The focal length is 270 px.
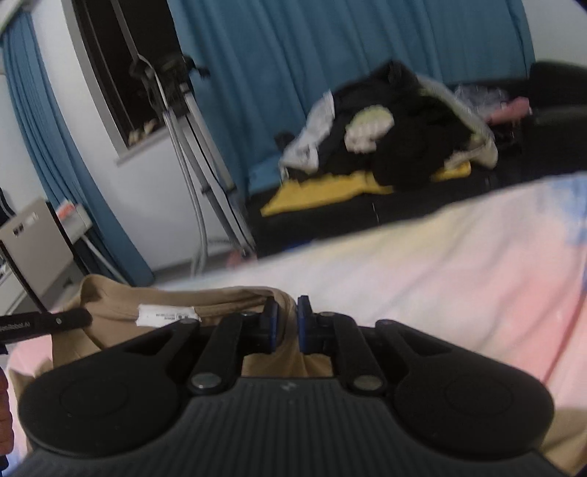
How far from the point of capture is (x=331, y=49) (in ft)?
3.09

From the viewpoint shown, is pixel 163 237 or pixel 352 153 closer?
pixel 352 153

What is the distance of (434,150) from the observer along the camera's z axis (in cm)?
64.5

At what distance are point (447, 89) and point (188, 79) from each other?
2.837 feet

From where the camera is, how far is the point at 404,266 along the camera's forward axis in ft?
0.78

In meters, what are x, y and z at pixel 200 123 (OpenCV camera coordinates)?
(-0.304, -0.397, 0.860)

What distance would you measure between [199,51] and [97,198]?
1128mm

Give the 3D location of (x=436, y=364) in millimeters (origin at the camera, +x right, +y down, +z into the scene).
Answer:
(41, 35, 62)

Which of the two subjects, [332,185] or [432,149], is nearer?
[432,149]

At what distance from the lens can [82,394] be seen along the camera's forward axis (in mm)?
44

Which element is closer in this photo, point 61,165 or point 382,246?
point 382,246

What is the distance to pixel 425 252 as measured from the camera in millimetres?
239

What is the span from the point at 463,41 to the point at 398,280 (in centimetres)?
130.2

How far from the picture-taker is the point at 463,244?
8.91 inches

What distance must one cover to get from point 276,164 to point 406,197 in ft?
1.98

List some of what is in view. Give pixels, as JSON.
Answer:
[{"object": "white neck label", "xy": [167, 315]}]

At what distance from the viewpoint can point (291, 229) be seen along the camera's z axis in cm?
77.8

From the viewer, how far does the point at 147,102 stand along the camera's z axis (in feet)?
4.19
